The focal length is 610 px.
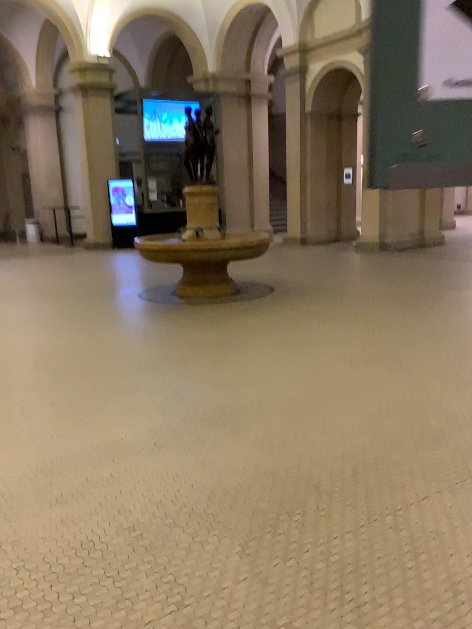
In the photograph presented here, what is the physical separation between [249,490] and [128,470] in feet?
2.21

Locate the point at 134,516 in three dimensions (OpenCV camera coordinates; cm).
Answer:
(-45, 90, 271)

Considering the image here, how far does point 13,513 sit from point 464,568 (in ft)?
6.33

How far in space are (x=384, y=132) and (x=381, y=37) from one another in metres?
0.09

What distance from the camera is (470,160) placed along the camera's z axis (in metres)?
0.62

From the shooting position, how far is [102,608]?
210cm

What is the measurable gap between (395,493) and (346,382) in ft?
5.53

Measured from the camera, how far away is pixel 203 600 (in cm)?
214

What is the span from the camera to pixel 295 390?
14.3 feet

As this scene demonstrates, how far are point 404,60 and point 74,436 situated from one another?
3.37m

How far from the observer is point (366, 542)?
8.09 feet

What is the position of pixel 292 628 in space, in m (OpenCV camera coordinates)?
(0.19, 1.03, 2.00)

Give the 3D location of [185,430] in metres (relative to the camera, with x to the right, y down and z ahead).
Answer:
(-0.30, 0.71, 3.70)

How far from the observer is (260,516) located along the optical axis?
269 centimetres

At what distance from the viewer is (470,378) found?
4486 mm

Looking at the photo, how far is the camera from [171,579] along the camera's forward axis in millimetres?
2251

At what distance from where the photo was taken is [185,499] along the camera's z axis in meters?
2.86

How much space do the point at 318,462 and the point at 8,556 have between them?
1.58 metres
